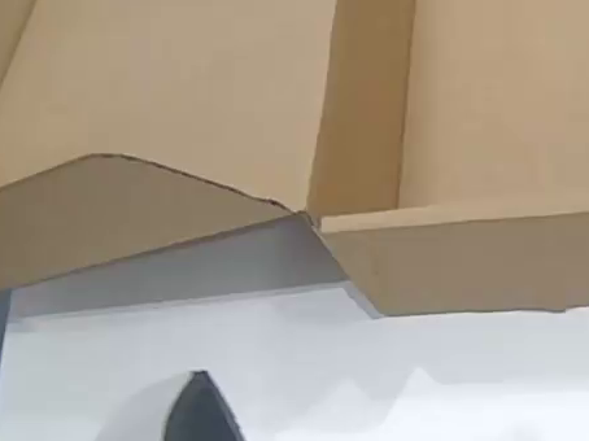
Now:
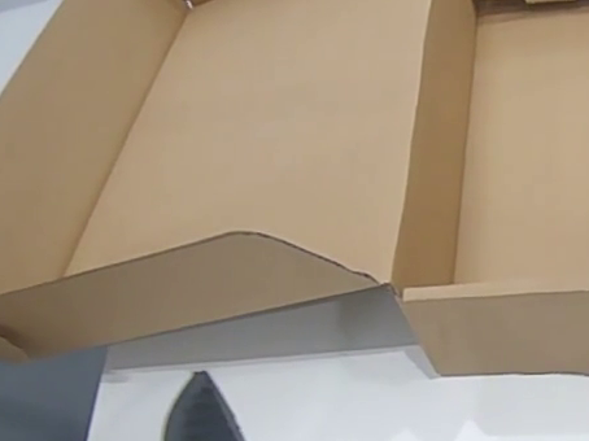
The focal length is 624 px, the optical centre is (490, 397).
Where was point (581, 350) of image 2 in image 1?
[546, 284]
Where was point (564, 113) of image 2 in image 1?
out of view
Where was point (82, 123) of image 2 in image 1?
out of view
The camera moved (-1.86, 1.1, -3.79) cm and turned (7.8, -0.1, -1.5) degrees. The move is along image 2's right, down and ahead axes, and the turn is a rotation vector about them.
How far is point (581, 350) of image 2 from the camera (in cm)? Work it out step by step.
Match in image 1: (546, 284)
Lens distortion: small
With the camera's turn undone = (546, 284) rotated by (-7.8, 0.1, 1.5) degrees = (548, 372)
Parallax in x = 548 - 581 = -33 px
Pixels from centre = 548 - 490 = 58 px
Depth = (focal length * move right - pixels from centre * move ahead) / parallax = (624 * (-1.86) - 58 * (-3.79)) / (-33) = (-1160.64 - (-219.82)) / (-33) = -940.82 / (-33) = 28.5 cm
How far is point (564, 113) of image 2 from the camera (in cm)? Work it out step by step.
Match in image 1: out of view, so can't triangulate
Depth by eye ~ 38.3 cm
